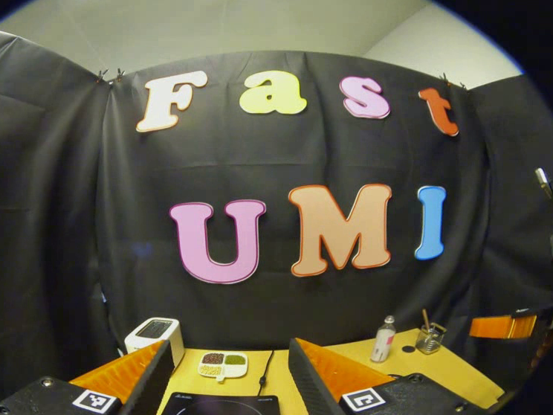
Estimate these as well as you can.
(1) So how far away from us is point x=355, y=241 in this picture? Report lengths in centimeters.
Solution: approximately 72.5 centimeters
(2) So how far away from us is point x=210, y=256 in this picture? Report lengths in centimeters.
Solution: approximately 70.9 centimeters
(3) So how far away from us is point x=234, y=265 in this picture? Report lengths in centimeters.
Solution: approximately 71.0 centimeters
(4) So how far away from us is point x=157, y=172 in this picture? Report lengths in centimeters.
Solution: approximately 72.4 centimeters
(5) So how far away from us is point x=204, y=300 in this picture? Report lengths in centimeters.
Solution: approximately 70.1 centimeters
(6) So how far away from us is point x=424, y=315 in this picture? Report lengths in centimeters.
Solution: approximately 64.0 centimeters
